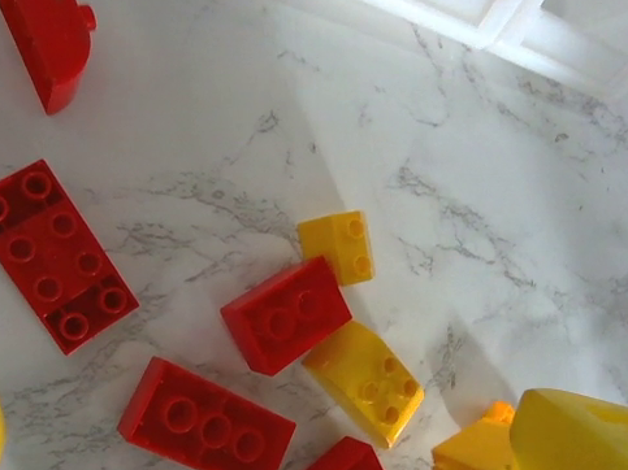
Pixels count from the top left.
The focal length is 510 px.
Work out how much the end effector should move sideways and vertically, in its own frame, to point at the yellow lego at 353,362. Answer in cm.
right 4.3 cm and down 8.6 cm

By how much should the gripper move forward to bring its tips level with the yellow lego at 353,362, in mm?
around 111 mm

